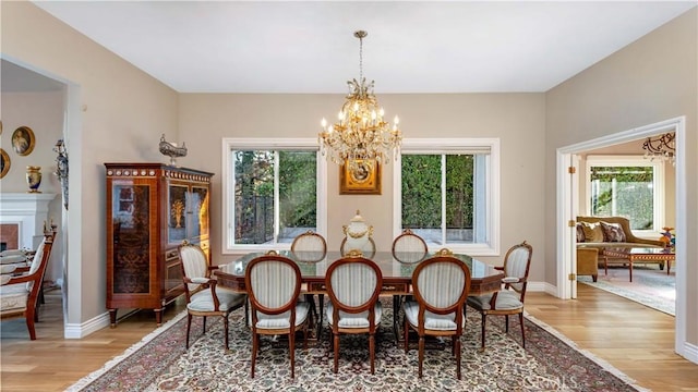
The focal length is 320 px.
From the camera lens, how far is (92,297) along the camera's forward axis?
10.6 ft

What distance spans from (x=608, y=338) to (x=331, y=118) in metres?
4.04

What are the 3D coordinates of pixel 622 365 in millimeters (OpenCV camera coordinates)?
(2183, 1355, 2588)

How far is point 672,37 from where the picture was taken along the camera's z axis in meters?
2.82

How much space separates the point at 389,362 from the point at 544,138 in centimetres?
395

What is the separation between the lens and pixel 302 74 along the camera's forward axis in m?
4.02

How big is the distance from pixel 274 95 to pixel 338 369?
12.3 feet

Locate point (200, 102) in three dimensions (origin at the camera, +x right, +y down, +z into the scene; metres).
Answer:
(-2.20, -1.38, 4.78)

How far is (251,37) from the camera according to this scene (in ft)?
10.2

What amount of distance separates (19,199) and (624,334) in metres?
7.31

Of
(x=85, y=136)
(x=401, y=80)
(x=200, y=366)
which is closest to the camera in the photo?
(x=200, y=366)

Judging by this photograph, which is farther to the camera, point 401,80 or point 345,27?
point 401,80

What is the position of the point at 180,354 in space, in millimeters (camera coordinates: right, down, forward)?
(-1429, 1346, 2746)

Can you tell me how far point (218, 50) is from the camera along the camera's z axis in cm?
338

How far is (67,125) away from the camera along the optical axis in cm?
310

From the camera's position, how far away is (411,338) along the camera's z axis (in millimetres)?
3047

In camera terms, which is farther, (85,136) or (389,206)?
(389,206)

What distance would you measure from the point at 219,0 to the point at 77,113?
6.04 ft

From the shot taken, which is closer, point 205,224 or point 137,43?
point 137,43

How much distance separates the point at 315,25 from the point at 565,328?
3.86m

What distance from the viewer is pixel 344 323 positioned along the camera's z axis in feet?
7.92

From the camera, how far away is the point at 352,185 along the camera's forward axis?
4.72 meters

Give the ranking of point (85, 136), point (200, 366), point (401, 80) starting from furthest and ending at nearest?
point (401, 80), point (85, 136), point (200, 366)
